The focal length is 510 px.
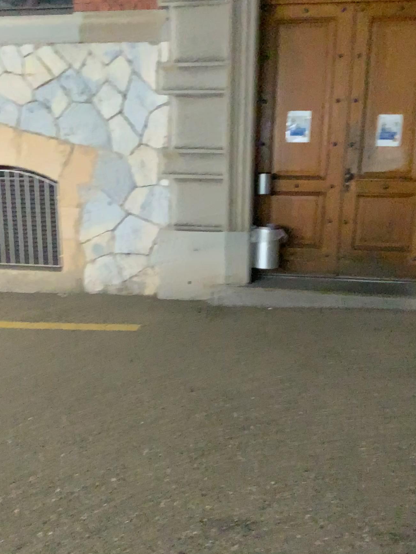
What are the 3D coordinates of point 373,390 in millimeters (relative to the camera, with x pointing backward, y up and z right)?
(-3268, -724, 1051)

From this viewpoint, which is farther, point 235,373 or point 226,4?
point 226,4

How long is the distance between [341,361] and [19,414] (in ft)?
7.21

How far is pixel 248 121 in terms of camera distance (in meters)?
4.75

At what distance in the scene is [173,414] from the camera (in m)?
3.06

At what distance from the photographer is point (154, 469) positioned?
255 cm

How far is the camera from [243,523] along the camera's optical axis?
2.19 m

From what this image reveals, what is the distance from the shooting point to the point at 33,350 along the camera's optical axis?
13.4 feet

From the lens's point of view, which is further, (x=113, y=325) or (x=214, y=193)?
(x=214, y=193)

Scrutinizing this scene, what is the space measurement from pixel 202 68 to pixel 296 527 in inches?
158

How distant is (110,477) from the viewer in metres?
2.50

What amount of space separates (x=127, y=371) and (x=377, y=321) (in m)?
2.24

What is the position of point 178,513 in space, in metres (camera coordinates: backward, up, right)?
(-2.25, -1.03, -0.13)

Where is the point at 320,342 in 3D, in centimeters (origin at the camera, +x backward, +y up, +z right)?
(-407, -52, 89)

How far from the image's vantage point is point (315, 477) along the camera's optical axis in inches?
96.9

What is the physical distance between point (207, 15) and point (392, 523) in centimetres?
438

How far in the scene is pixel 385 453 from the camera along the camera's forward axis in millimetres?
2632

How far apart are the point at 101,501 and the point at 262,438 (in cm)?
91

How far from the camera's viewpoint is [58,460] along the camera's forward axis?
265 centimetres

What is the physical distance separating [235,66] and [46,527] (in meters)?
3.96

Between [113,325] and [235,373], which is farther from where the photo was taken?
[113,325]
